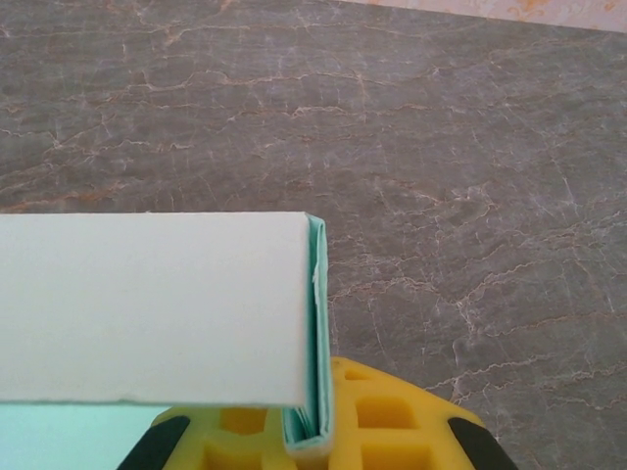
Find which of the surface at (112,190) and the surface at (597,417) lies farther from the camera.
Answer: The surface at (112,190).
How far does the surface at (308,99) lie from the point of view of this shot?
Answer: Approx. 303 mm.
What depth does the camera see the surface at (556,443) at?
Answer: Approx. 193 mm.
